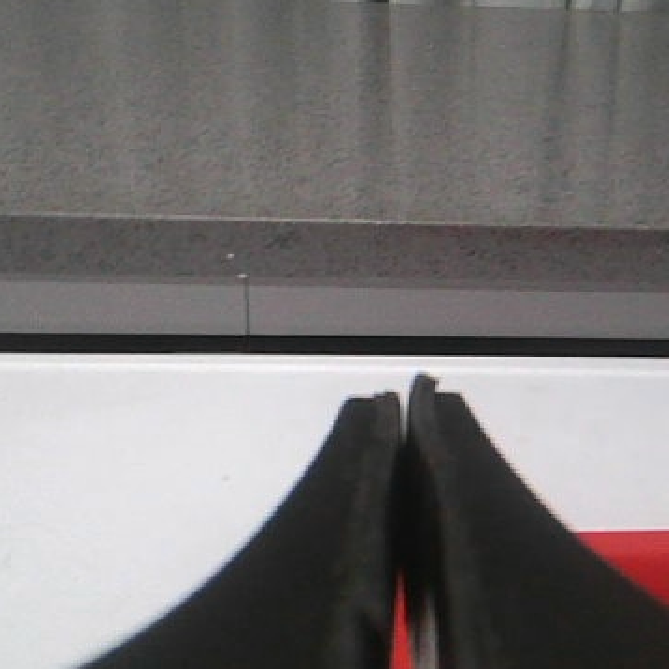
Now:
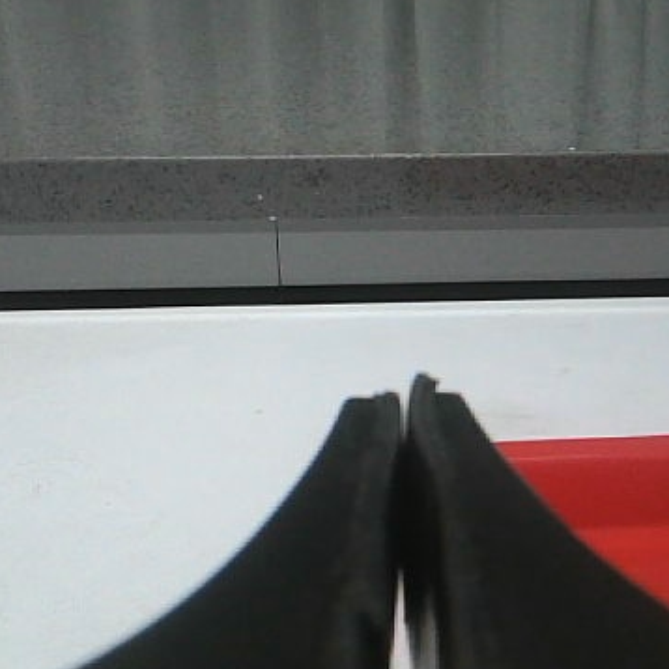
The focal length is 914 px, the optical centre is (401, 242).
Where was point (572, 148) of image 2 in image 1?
[538, 219]
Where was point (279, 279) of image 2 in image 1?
[247, 328]
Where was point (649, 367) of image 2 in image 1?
[603, 439]
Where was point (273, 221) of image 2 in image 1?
[243, 277]
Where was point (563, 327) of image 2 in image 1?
[523, 391]
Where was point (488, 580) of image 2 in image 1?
on the gripper
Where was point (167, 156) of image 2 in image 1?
[139, 213]
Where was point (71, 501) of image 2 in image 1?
[39, 581]
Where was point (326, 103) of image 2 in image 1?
[298, 150]
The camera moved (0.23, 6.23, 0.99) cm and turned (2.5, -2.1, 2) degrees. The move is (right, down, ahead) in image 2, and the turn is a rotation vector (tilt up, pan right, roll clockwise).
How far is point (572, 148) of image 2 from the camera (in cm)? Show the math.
Same point in image 1: (538, 219)
Lens distortion: small
With the camera's turn undone = (538, 219) rotated by (-2.5, 2.1, -2) degrees = (572, 253)
Parallax in y = 253 - 148 = 105 px
Pixels from centre = 253 - 242 = 11 px
Depth = (focal length · move down - pixels from centre · move ahead) / parallax = (914 · 6.23 - 11 · 0.99) / 105 = (5694.22 - 10.89) / 105 = 5683.33 / 105 = 54.1 cm
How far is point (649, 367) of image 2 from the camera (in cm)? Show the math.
Same point in image 1: (603, 439)
Lens distortion: small
With the camera's turn undone = (603, 439) rotated by (-2.5, 2.1, -2) degrees = (648, 475)
Parallax in y = 475 - 367 = 108 px
Pixels from centre = 475 - 242 = 233 px
Depth = (focal length · move down - pixels from centre · move ahead) / parallax = (914 · 6.23 - 233 · 0.99) / 108 = (5694.22 - 230.67) / 108 = 5463.55 / 108 = 50.6 cm
